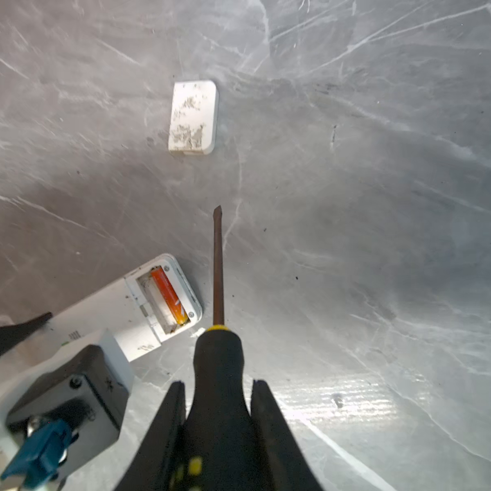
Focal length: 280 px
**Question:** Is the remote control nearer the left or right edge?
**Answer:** left

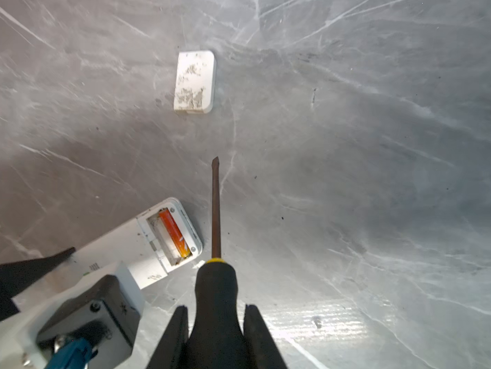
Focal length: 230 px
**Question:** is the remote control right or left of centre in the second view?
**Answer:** left

